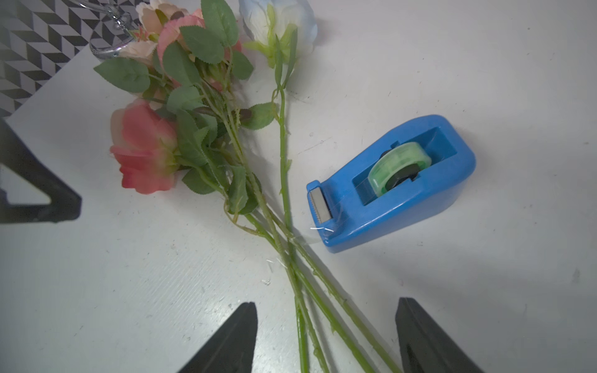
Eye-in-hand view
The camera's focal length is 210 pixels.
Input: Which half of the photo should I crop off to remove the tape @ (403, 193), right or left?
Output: right
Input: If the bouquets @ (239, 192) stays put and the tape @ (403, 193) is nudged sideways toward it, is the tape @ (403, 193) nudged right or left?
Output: left
